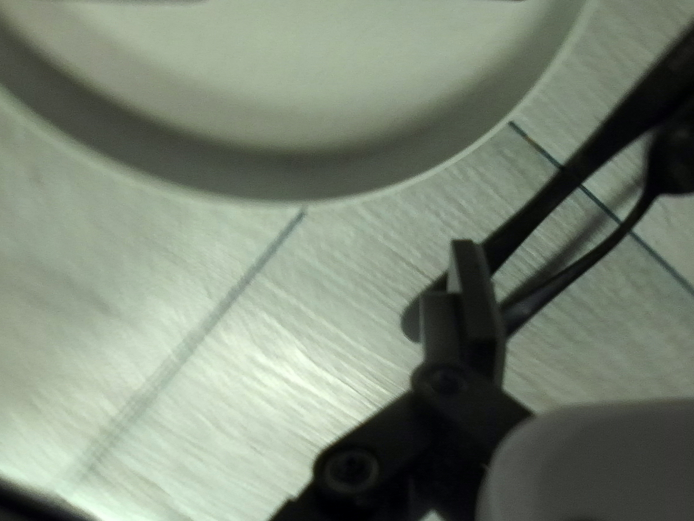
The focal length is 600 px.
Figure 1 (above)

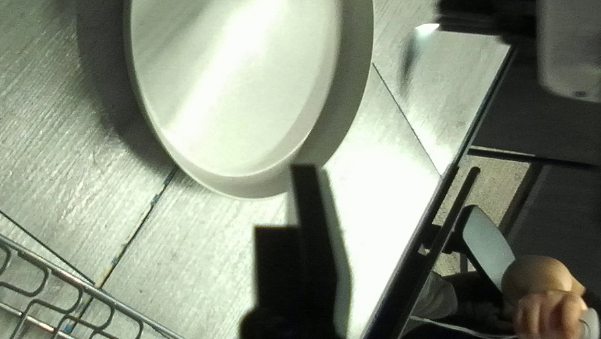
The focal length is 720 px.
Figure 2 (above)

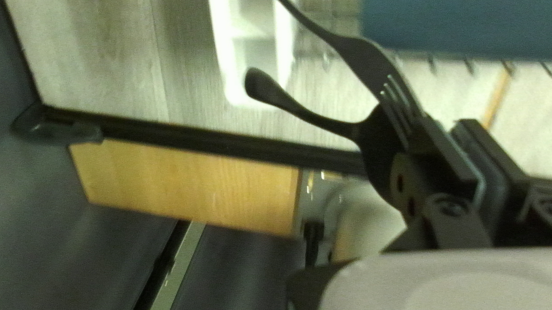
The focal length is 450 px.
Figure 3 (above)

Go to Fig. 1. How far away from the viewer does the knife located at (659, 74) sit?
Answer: 24.7 centimeters
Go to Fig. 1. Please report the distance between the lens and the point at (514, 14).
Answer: 23.3 centimeters
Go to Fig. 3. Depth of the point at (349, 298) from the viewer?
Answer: 7.4 centimeters
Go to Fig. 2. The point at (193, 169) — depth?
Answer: 51.9 centimeters
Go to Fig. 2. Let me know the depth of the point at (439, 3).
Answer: 50.8 centimeters
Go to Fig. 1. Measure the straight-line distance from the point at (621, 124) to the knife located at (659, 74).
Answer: 2.5 centimeters
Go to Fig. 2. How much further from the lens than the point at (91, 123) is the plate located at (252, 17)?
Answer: 9.4 centimeters
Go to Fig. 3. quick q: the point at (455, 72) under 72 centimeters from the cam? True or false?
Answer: True
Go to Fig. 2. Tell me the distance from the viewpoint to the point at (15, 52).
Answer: 41.8 centimeters
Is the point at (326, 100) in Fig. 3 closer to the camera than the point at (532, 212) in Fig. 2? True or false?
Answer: True
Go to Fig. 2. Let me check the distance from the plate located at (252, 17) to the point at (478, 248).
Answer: 94.0 centimeters
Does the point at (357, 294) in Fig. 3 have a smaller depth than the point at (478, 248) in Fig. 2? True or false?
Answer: True
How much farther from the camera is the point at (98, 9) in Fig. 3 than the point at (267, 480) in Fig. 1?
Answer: 6.5 centimeters
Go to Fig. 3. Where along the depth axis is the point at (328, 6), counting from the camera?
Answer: 35.3 centimeters
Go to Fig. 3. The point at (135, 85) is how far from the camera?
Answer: 45.1 centimeters
